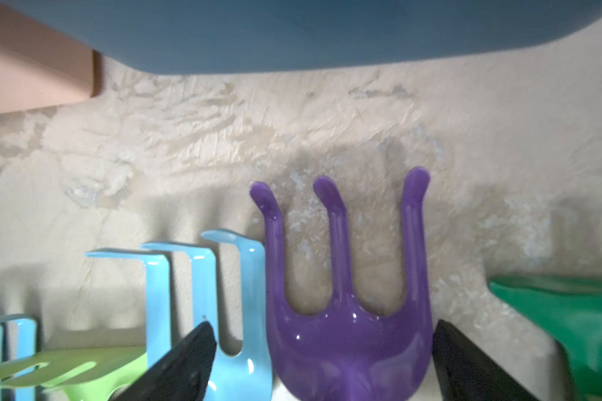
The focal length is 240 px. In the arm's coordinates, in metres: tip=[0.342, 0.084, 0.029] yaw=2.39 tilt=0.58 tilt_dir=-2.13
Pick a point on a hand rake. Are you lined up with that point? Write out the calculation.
Hand rake: pixel (347, 349)
Where the gripper would land: (328, 335)
Gap right in the picture ~ 0.008 m
Gap up in the picture ~ -0.004 m
Picture right, in the arm's axes = (cos(yaw), sin(yaw)) = (cos(2.39), sin(2.39)) = (-0.731, 0.683)
Picture up, in the arm's axes = (-sin(yaw), cos(yaw)) = (-0.683, -0.731)
Move = gap right * picture right + gap up * picture up = 0.008 * (-0.731, 0.683) + (-0.004) * (-0.683, -0.731) = (-0.003, 0.008) m
New position = tip + move = (0.342, 0.084) + (-0.003, 0.008) = (0.339, 0.092) m
Distance to move = sqrt((-0.003)**2 + 0.008**2) = 0.009 m
Lined up (within 0.02 m)? 0.009 < 0.02, so yes
